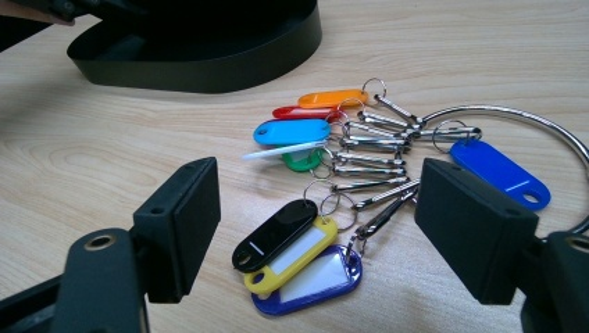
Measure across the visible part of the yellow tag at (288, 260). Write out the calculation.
Real size ~ 4.6 cm
Endpoints: (250, 291), (335, 224)
Size in the image = sqrt((335 - 250)**2 + (291 - 224)**2) = 108 px
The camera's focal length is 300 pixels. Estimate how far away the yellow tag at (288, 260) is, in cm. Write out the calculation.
Distance = focal length * real size / size in the image = 300 * 4.6 / 108 = 12.8 cm
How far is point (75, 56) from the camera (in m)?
0.330
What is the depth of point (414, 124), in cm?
16.9
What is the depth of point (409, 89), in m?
0.200
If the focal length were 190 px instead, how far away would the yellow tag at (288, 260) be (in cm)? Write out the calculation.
Distance = focal length * real size / size in the image = 190 * 4.6 / 108 = 8.1 cm
